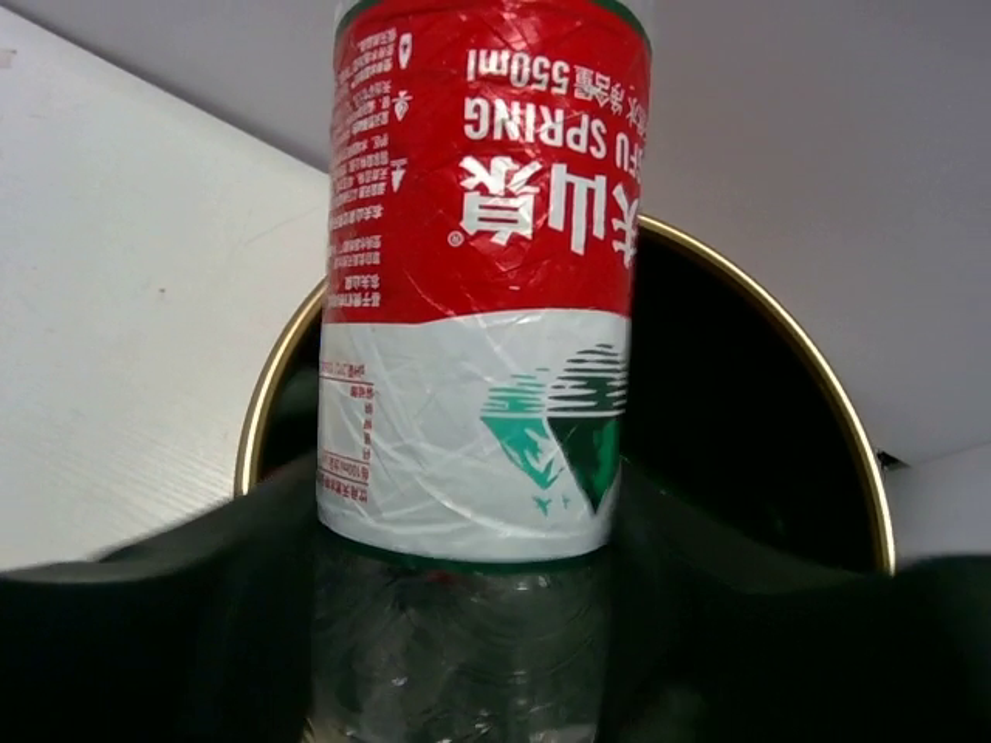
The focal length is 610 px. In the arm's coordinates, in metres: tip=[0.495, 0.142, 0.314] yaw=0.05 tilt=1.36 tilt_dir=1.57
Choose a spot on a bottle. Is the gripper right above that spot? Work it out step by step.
Bottle: pixel (482, 279)
Going straight down, the gripper lands at: (470, 448)
Offset right in the image ~ -0.011 m
Offset up in the image ~ 0.005 m
Image right, in the arm's axes = (cos(yaw), sin(yaw)) = (cos(0.05), sin(0.05)) = (0.999, 0.050)
Image up, in the arm's axes = (-sin(yaw), cos(yaw)) = (-0.050, 0.999)
Move = offset right * image right + offset up * image up = -0.011 * (0.999, 0.050) + 0.005 * (-0.050, 0.999) = (-0.011, 0.004) m
Goal = tip + move = (0.495, 0.142) + (-0.011, 0.004) = (0.484, 0.146) m
Distance to move = sqrt((-0.011)**2 + 0.004**2) = 0.012 m
Lined up (within 0.02 m)? 0.012 < 0.02, so yes
